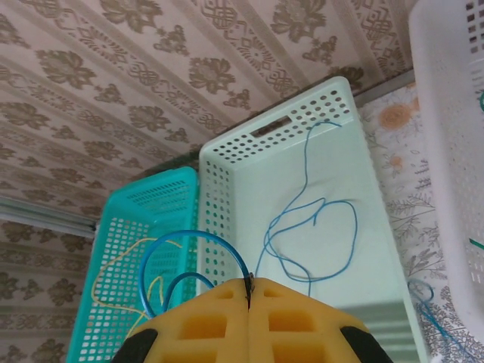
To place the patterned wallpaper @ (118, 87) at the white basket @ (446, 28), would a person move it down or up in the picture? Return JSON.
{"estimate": "up"}
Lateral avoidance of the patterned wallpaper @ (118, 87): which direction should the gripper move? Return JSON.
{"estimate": "right"}
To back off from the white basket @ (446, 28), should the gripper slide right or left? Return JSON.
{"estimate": "left"}
